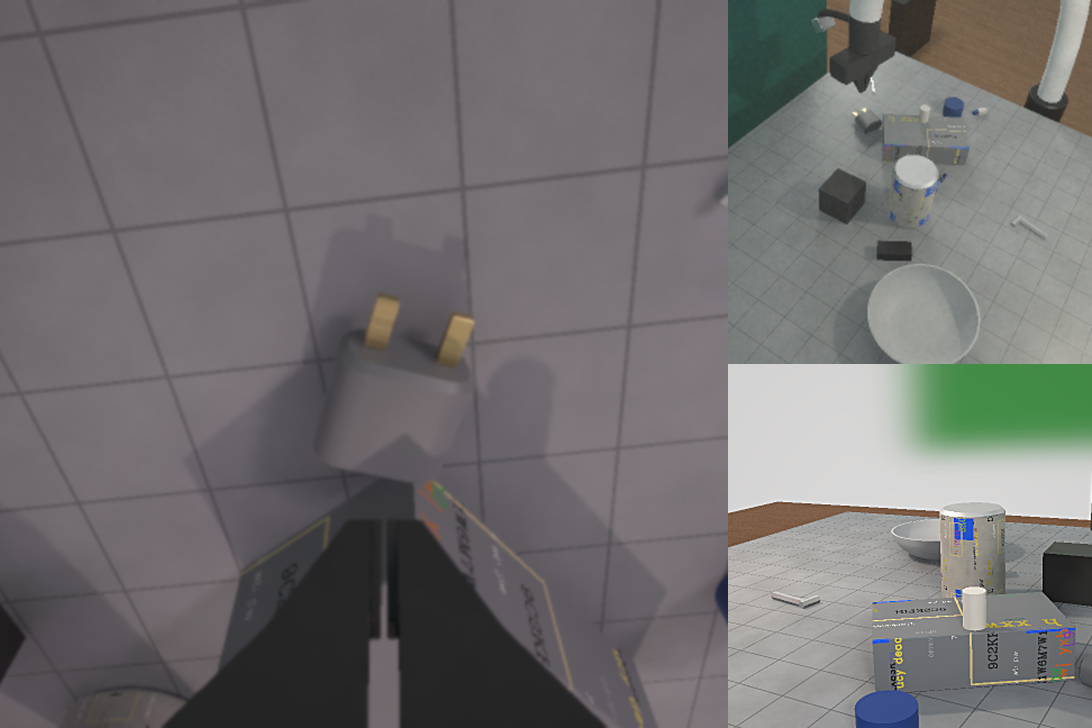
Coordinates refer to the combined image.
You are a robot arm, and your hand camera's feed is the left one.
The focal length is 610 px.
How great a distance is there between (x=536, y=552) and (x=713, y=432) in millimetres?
81

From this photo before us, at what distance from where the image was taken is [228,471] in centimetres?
22.3

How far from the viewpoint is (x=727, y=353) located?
191 millimetres

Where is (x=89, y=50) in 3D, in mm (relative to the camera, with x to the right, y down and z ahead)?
(-66, -76, 153)

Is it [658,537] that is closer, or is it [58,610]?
[658,537]

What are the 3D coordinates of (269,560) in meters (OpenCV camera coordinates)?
(-0.035, 0.075, 0.237)

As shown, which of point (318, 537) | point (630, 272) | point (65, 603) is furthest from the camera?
point (65, 603)

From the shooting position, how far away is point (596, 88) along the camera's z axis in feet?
0.501

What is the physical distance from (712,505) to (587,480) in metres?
0.052

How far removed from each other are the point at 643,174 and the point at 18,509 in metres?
0.240

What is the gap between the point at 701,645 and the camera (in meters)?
0.271

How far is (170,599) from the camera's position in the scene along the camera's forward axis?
26.0 cm

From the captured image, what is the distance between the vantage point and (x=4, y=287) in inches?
7.38

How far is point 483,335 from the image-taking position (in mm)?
191

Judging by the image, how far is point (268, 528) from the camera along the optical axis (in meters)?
0.237

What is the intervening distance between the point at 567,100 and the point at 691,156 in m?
0.038
